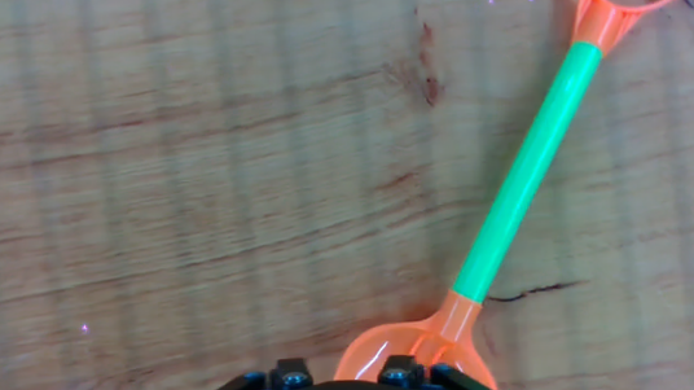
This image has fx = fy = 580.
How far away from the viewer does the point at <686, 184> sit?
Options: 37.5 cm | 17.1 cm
37.5 cm
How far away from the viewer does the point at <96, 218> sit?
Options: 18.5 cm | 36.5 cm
36.5 cm
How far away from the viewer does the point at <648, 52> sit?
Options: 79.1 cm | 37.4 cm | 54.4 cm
37.4 cm
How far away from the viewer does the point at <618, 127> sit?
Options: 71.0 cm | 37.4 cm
37.4 cm
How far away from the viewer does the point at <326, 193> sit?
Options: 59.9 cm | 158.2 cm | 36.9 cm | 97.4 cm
36.9 cm
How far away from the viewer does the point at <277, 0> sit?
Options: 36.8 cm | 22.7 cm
36.8 cm
